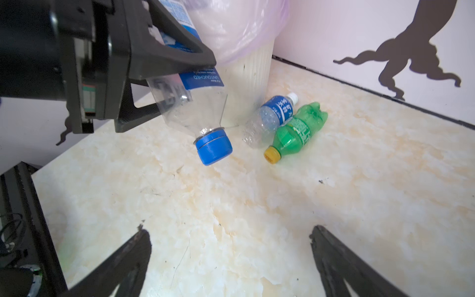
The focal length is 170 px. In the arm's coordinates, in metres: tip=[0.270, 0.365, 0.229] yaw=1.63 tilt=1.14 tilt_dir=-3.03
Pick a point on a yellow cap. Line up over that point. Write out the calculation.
Yellow cap: pixel (271, 154)
Where the gripper would land: (245, 264)
Offset right in the image ≈ 0.063 m
Offset up in the image ≈ 0.161 m
Image right, in the arm's axes = (cos(yaw), sin(yaw)) = (cos(1.63), sin(1.63)) = (-0.059, 0.998)
Image up, in the arm's axes = (-sin(yaw), cos(yaw)) = (-0.998, -0.059)
Move = offset right · image right + offset up · image up = 0.063 · (-0.059, 0.998) + 0.161 · (-0.998, -0.059) = (-0.164, 0.053) m
Target = tip + move = (0.270, 0.365) + (-0.164, 0.053) = (0.106, 0.418) m
Distance to move = √((-0.164)² + 0.053²) = 0.172 m
Lined up already (within 0.02 m)? 0.172 ≥ 0.02, so no
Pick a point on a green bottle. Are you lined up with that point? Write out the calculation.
Green bottle: pixel (294, 134)
Where the gripper would land: (245, 264)
Offset right in the image ≈ 0.109 m
Offset up in the image ≈ 0.187 m
Image right, in the arm's axes = (cos(yaw), sin(yaw)) = (cos(1.63), sin(1.63)) = (-0.059, 0.998)
Image up, in the arm's axes = (-sin(yaw), cos(yaw)) = (-0.998, -0.059)
Move = offset right · image right + offset up · image up = 0.109 · (-0.059, 0.998) + 0.187 · (-0.998, -0.059) = (-0.193, 0.098) m
Target = tip + move = (0.270, 0.365) + (-0.193, 0.098) = (0.077, 0.463) m
Distance to move = √((-0.193)² + 0.098²) = 0.216 m
Lined up (within 0.02 m)? 0.216 ≥ 0.02, so no
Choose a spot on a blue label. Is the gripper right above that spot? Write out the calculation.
Blue label: pixel (277, 103)
Where the gripper would land: (245, 264)
Offset right in the image ≈ 0.091 m
Offset up in the image ≈ 0.264 m
Image right, in the arm's axes = (cos(yaw), sin(yaw)) = (cos(1.63), sin(1.63)) = (-0.059, 0.998)
Image up, in the arm's axes = (-sin(yaw), cos(yaw)) = (-0.998, -0.059)
Move = offset right · image right + offset up · image up = 0.091 · (-0.059, 0.998) + 0.264 · (-0.998, -0.059) = (-0.269, 0.075) m
Target = tip + move = (0.270, 0.365) + (-0.269, 0.075) = (0.001, 0.440) m
Distance to move = √((-0.269)² + 0.075²) = 0.279 m
Lined up (within 0.02 m)? 0.279 ≥ 0.02, so no
